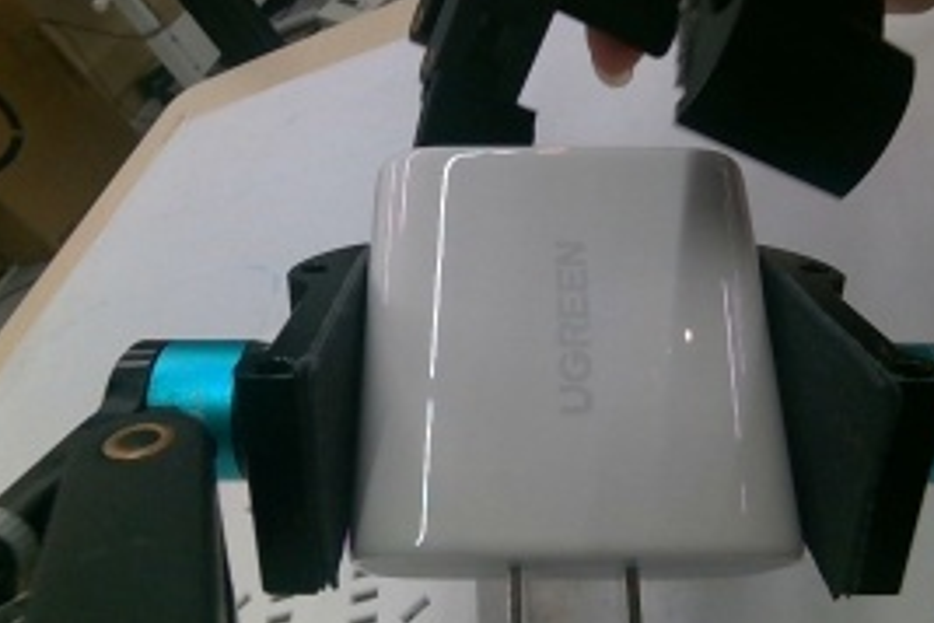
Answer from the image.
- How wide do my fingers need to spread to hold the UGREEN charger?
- Something like 1.9 in.
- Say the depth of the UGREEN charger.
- 3.3 in, roughly.
